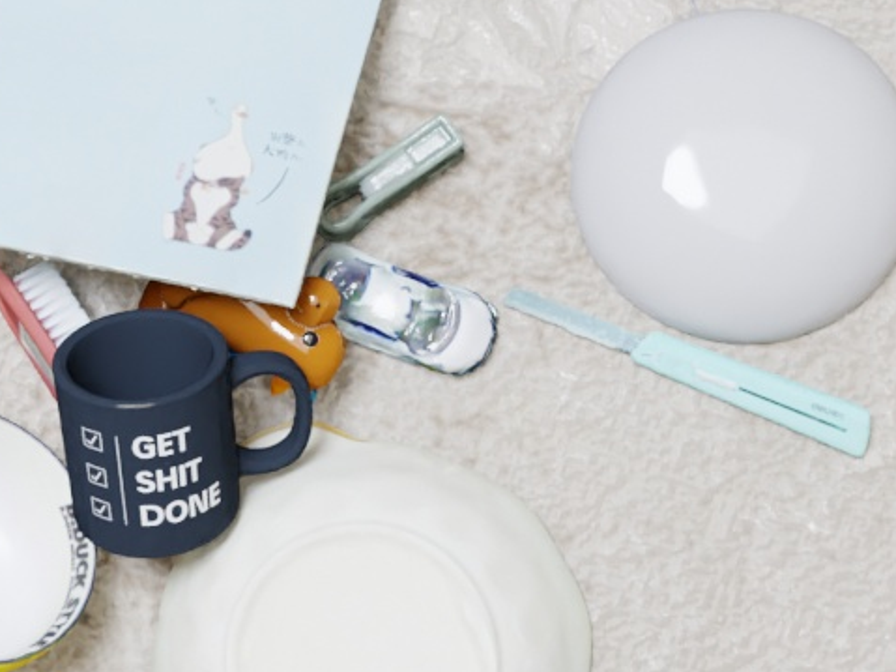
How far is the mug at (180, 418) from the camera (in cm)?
71.1
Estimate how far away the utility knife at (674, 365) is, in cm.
74.2
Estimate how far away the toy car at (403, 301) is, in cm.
75.4
